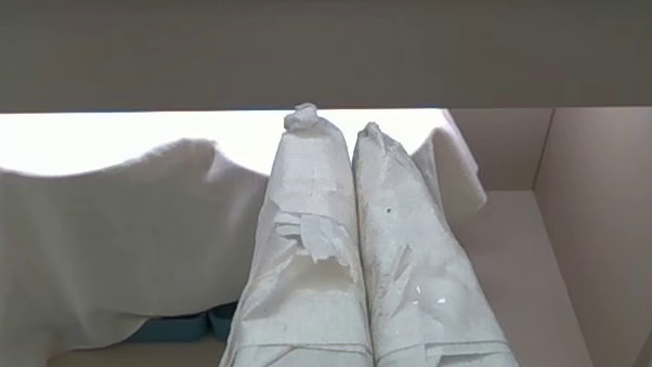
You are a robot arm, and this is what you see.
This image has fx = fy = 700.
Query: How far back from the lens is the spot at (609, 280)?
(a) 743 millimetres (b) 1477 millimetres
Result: (a) 743 millimetres
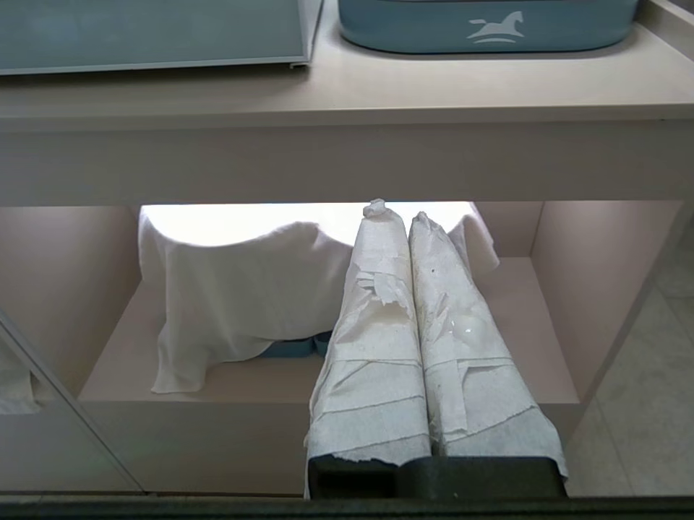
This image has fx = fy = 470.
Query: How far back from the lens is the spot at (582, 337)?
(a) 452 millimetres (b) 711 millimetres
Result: (b) 711 millimetres
